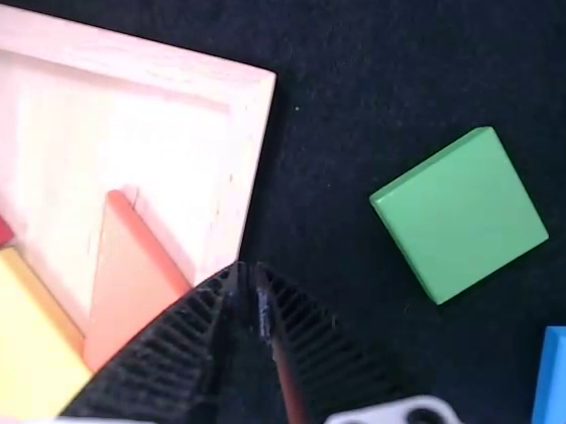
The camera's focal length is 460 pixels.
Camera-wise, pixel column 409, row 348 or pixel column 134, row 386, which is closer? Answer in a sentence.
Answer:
Comparing pixel column 409, row 348 and pixel column 134, row 386, the smaller distance from the camera belongs to pixel column 134, row 386.
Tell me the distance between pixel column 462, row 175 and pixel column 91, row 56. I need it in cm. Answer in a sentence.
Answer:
The actual distance between pixel column 462, row 175 and pixel column 91, row 56 is close to 10 cm.
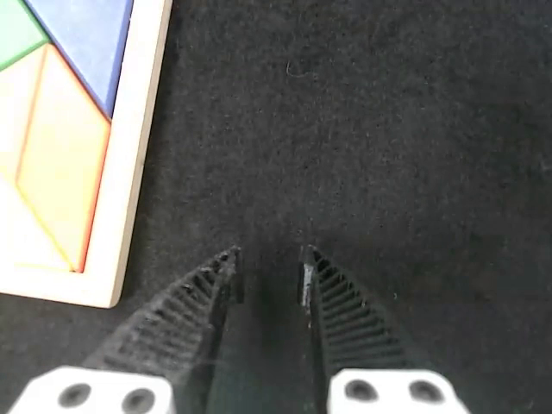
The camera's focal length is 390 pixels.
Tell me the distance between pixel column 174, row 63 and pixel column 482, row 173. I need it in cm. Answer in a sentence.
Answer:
The actual distance between pixel column 174, row 63 and pixel column 482, row 173 is close to 11 cm.
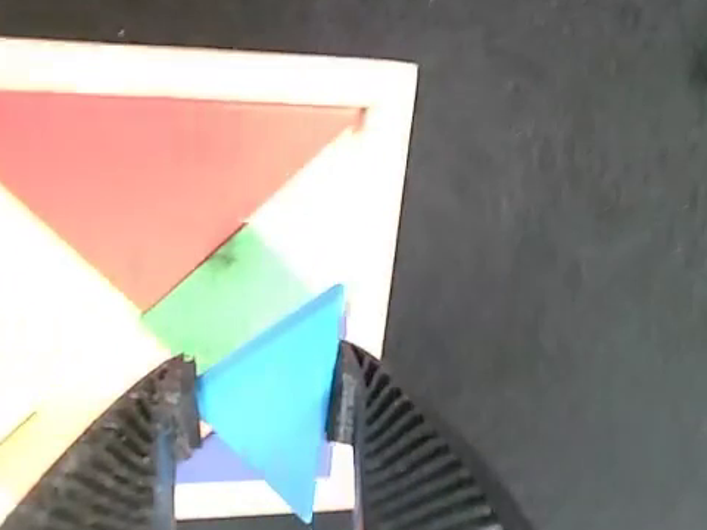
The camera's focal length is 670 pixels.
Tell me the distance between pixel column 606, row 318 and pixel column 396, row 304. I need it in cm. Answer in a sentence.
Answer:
The actual distance between pixel column 606, row 318 and pixel column 396, row 304 is close to 7 cm.
